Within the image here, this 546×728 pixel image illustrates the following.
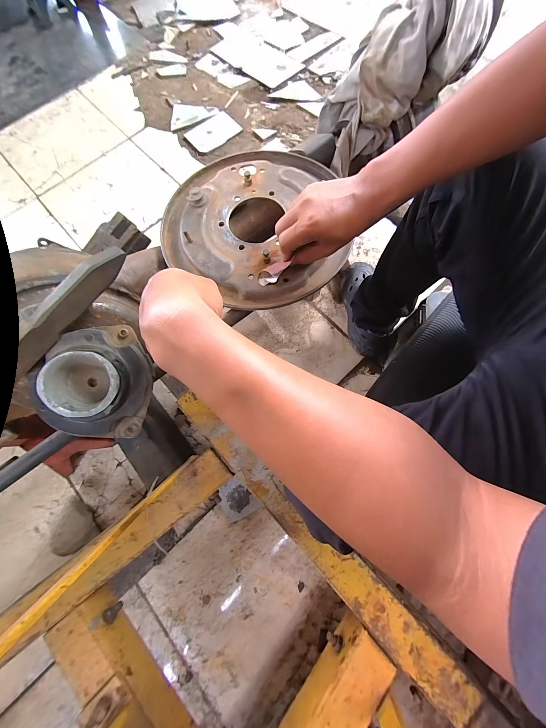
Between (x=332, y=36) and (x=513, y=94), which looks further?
(x=332, y=36)

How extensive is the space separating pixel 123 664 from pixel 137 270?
619mm

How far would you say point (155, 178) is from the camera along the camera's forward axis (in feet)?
2.84

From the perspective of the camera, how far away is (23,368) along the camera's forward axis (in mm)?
273

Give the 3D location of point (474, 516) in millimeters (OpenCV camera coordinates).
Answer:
(103, 78, 127)

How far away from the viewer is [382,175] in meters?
0.26

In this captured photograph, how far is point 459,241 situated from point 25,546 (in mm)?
1029

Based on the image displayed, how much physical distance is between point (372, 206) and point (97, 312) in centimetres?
36.8

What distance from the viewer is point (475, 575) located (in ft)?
0.37

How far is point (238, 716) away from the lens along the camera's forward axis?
0.48 m

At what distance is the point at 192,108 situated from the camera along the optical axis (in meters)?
0.93

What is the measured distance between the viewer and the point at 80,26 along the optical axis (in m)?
1.02

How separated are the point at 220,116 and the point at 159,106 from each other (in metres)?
0.24

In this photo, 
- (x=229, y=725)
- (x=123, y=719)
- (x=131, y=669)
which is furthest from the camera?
(x=229, y=725)

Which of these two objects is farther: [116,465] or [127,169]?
[127,169]

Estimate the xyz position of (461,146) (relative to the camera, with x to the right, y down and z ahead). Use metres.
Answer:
(0.180, -0.207, 0.236)

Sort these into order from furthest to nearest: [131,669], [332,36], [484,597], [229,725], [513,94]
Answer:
[332,36] → [229,725] → [131,669] → [513,94] → [484,597]

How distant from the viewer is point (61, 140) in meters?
0.89

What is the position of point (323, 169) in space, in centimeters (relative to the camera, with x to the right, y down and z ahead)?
(8.6, -33.1, 42.1)

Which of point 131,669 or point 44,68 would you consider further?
point 44,68

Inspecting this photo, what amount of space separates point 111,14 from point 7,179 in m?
0.99

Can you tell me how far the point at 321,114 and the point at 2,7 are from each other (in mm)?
1631

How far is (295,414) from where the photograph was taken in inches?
5.63
